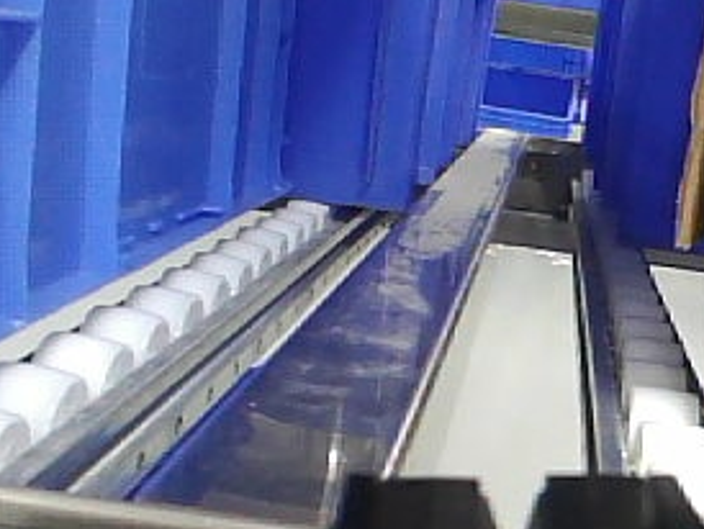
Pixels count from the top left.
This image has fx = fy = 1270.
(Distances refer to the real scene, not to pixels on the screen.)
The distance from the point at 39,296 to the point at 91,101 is 2.4 inches.
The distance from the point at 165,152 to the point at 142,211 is 1.2 inches.
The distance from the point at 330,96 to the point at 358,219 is 2.9 inches.
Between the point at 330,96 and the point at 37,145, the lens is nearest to the point at 37,145.
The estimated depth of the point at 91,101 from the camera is 15.1 inches.
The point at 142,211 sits 17.8 inches from the camera.
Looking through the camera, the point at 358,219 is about 28.2 inches away.
